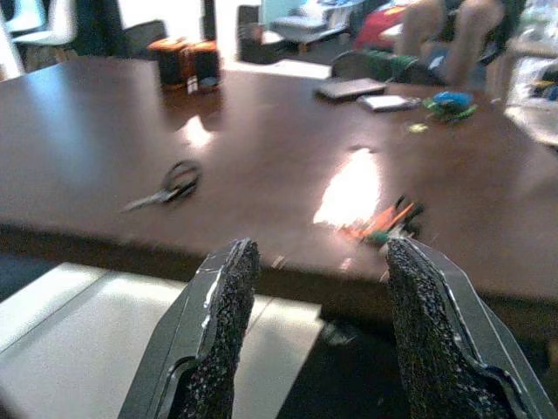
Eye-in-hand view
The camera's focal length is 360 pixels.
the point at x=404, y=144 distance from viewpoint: 55 centimeters
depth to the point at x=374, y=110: 68 centimeters
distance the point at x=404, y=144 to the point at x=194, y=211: 35 centimeters
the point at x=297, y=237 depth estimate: 35 centimeters
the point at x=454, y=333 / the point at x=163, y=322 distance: 6 centimeters
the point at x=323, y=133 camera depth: 58 centimeters
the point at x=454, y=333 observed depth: 7 centimeters
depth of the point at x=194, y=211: 38 centimeters
